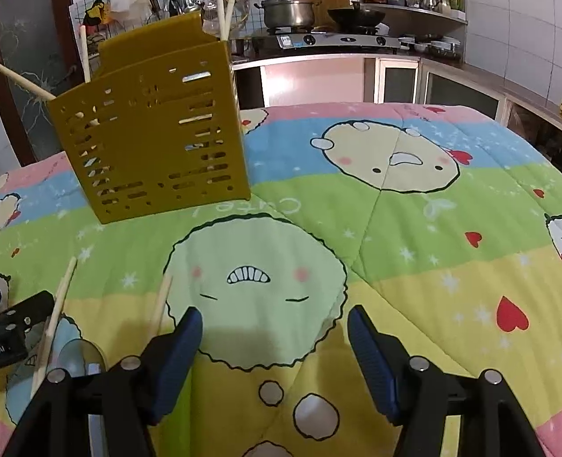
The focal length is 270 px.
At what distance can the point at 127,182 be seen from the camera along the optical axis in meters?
0.203

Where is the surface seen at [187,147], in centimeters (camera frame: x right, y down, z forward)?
(-7.1, -6.2, 19.5)

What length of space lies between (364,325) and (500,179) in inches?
9.33

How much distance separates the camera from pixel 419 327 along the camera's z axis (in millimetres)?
128

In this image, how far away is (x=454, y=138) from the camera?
0.907ft

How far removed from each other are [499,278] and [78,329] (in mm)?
282

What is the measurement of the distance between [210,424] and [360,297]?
10.5 cm

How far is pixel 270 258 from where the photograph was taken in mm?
174

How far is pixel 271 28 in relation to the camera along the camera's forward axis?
1.056 metres

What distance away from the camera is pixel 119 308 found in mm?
150

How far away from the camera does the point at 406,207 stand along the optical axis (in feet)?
0.641

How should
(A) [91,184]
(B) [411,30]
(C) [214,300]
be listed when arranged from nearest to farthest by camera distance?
(C) [214,300] < (A) [91,184] < (B) [411,30]

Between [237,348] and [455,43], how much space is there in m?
2.041

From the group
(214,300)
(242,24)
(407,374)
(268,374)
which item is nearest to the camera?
(407,374)

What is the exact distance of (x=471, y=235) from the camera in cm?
16.5

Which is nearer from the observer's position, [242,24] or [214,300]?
[214,300]

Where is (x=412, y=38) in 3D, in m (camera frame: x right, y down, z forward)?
(0.935, -1.348, 1.432)

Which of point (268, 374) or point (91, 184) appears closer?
point (268, 374)

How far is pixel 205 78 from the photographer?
163 mm

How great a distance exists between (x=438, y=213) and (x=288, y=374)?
0.521ft

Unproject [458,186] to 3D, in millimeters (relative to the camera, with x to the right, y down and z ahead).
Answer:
(158, -38, 206)

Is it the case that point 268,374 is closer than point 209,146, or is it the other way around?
point 268,374

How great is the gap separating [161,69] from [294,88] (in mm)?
1077
